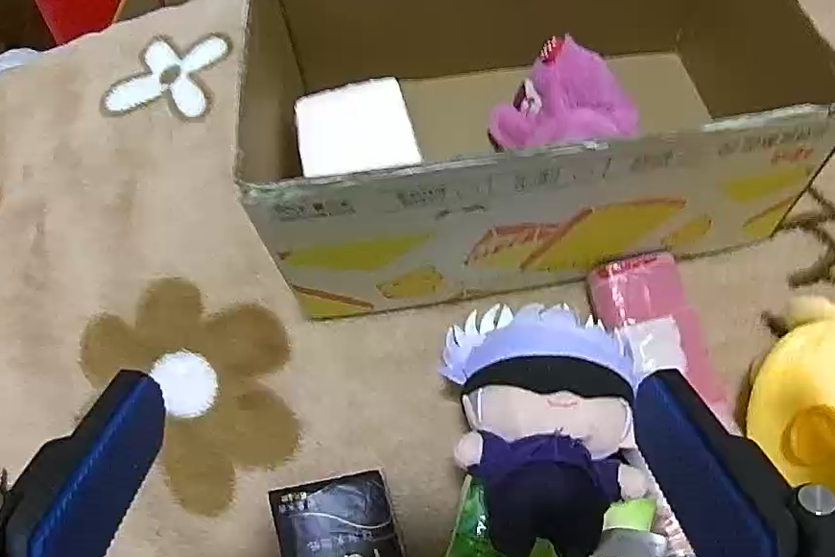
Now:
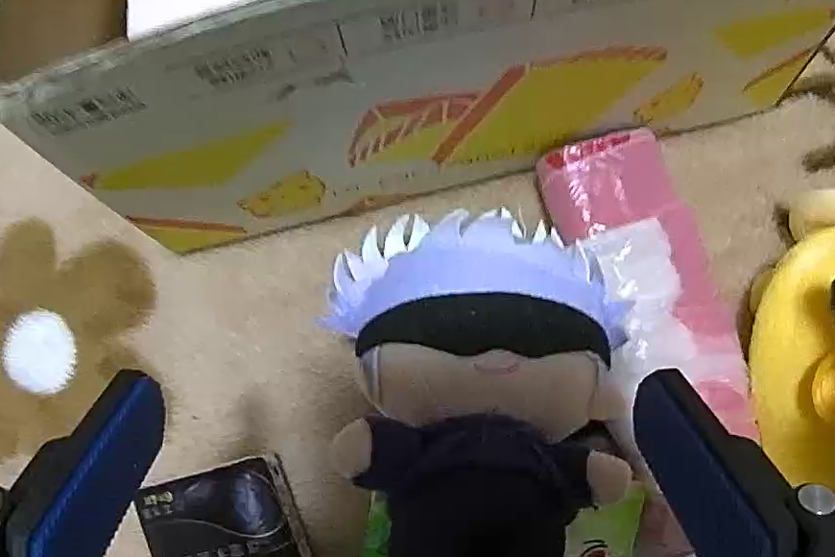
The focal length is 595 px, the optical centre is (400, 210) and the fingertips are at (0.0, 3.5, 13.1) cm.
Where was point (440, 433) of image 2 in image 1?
[524, 443]
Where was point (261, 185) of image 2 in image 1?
[398, 274]
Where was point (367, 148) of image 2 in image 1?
[479, 254]
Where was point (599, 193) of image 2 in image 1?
[632, 297]
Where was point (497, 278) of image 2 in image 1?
[564, 347]
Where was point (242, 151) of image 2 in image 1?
[399, 248]
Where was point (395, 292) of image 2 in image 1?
[493, 353]
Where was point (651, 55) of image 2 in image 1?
[674, 203]
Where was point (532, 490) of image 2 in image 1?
[584, 480]
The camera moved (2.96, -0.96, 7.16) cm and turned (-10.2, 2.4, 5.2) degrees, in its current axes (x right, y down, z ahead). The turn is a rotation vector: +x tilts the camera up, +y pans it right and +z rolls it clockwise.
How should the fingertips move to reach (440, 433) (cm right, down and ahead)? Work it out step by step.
Same point in image 1: (524, 443)
Lens distortion: too large to triangulate
Estimated depth ~ 12.2 cm
Right of the camera ~ 0.9 cm
Down from the camera ~ 4.8 cm
Offset = (right, down, depth) - fingertips = (0.9, 4.8, 12.2) - (0.0, 3.5, 13.1) = (0.9, 1.3, -0.9) cm
Between the fingers? maybe
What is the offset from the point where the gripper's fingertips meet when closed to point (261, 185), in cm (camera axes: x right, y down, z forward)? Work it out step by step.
Same point in image 1: (398, 274)
Lens distortion: small
Corrected for the turn = (398, 274) rotated by (10.2, -2.4, -5.2) degrees = (374, 169)
Disparity in x = 374 - 261 = 113 px
Pixels from centre = 374 - 400 = -26 px
Depth = (focal length * move right - pixels from centre * move ahead) / disparity = (595 * 2.96 - (-26) * 7.16) / 113 = (1761.2 - (-186.16)) / 113 = 1947.36 / 113 = 17.2 cm
Right of the camera = (x - centre x) * depth / focal length = (261 - 400) * 17.2 / 595 = -4.0 cm
Down from the camera = (y - centre y) * depth / focal length = (185 - 210) * 17.2 / 595 = -0.7 cm
Offset = (right, down, depth) - fingertips = (-4.0, -0.7, 17.2) - (0.0, 3.5, 13.1) = (-4.0, -4.2, 4.1) cm
Between the fingers? no
